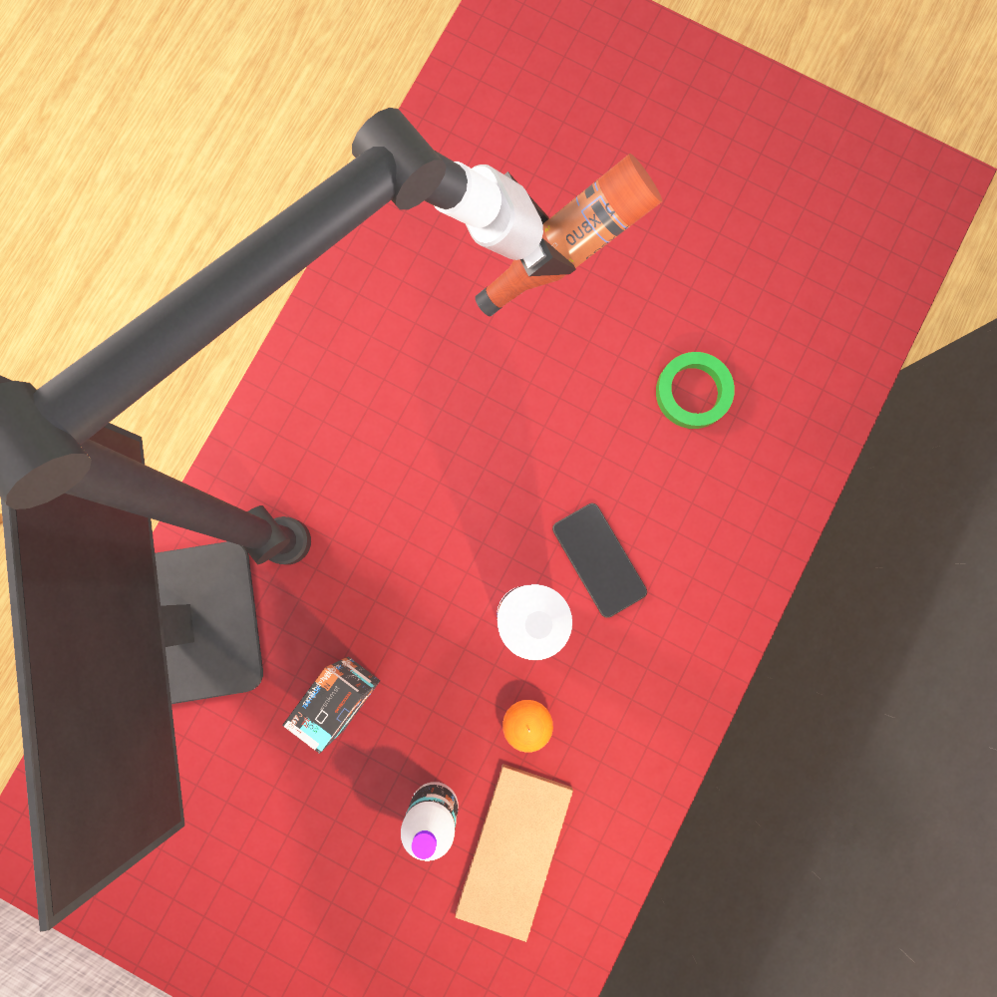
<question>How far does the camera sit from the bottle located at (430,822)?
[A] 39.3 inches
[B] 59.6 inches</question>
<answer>A</answer>
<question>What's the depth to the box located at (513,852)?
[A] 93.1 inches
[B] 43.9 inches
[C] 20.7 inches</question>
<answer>B</answer>
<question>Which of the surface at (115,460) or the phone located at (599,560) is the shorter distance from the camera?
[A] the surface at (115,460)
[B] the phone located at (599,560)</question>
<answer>A</answer>
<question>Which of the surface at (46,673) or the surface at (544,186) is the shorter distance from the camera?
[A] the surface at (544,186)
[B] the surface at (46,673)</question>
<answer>B</answer>
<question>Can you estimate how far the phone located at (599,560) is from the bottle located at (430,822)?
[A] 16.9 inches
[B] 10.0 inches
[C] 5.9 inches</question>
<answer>A</answer>
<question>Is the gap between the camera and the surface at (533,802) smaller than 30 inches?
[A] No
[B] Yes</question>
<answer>A</answer>
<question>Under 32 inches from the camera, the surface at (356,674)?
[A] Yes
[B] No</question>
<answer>B</answer>
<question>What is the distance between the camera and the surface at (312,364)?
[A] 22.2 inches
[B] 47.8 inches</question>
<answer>B</answer>
